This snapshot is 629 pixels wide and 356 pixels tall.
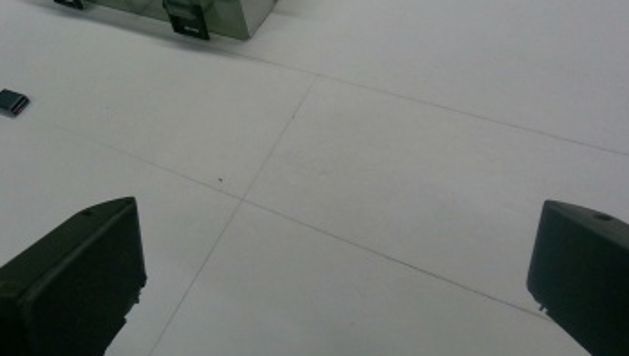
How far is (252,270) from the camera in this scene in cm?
18.3

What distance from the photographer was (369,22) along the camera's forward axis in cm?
26.4

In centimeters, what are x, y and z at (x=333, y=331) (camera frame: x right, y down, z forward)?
(0.8, 6.6, 16.6)

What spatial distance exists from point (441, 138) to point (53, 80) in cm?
25.7

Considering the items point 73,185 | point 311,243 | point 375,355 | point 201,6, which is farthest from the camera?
point 201,6

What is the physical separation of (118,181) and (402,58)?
182mm

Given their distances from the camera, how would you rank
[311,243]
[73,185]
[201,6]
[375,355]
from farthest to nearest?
[201,6] > [73,185] > [311,243] > [375,355]

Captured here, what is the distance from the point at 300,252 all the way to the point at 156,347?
77 mm

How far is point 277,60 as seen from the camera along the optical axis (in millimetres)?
253

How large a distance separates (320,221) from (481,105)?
0.111m

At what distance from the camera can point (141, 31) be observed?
281mm

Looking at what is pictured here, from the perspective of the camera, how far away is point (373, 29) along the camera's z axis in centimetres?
26.0

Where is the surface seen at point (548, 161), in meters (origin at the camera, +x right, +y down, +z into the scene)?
(0.116, -0.008, 0.200)

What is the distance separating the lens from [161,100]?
24.5 cm

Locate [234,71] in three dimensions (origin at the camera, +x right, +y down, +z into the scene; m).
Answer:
(-0.052, -0.068, 0.252)

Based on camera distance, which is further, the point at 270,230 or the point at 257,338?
the point at 270,230

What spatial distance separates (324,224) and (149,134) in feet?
0.397

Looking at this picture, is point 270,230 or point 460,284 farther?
point 270,230

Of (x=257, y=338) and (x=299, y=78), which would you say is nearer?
(x=257, y=338)

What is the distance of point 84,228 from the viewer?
0.072 metres

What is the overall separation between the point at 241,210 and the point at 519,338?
13.6 cm

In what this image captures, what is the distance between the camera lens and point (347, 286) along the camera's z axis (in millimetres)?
176

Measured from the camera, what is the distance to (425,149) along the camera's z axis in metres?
0.210
